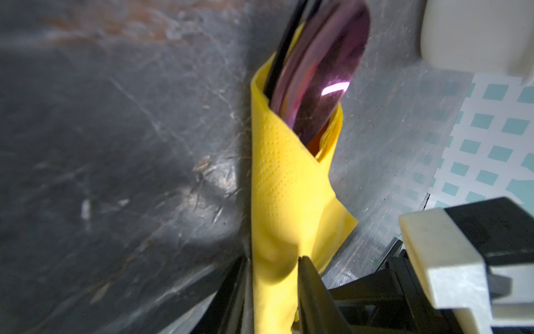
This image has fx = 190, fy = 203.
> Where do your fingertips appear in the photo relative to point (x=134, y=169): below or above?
below
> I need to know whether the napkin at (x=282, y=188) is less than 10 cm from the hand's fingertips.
yes
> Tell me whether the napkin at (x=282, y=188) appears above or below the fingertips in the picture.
above
